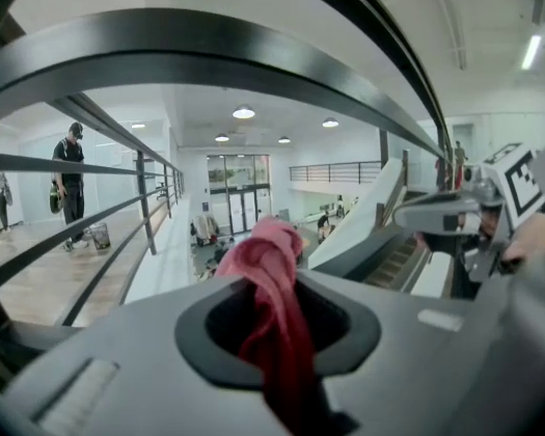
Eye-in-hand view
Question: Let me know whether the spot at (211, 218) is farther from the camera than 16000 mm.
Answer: No.

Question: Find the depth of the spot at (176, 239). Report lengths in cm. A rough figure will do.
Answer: About 139 cm.

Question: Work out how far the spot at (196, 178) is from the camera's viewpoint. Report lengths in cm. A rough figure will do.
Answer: About 634 cm.

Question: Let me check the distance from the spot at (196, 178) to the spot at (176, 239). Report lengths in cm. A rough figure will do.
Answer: About 586 cm.

